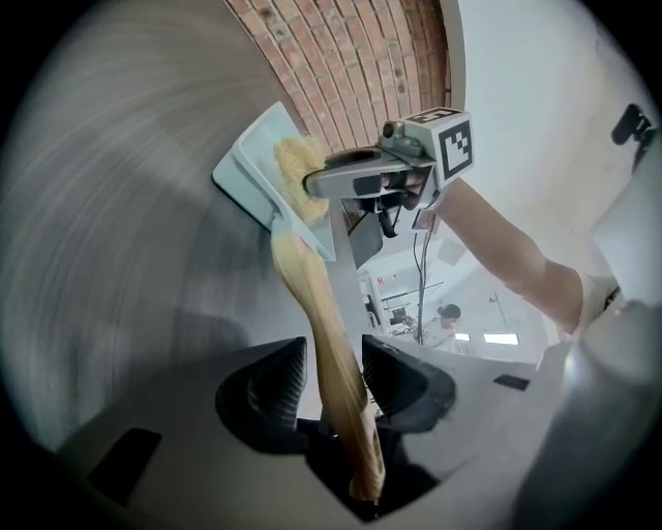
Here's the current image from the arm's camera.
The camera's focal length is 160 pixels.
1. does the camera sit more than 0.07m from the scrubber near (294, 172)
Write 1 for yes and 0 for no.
1
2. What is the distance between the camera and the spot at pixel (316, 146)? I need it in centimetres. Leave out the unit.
13.4
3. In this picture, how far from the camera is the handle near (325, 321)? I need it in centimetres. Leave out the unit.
8.9
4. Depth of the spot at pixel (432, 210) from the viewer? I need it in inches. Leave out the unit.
8.3
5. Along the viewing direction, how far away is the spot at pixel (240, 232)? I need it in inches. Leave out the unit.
4.1
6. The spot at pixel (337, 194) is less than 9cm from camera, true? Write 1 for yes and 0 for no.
0
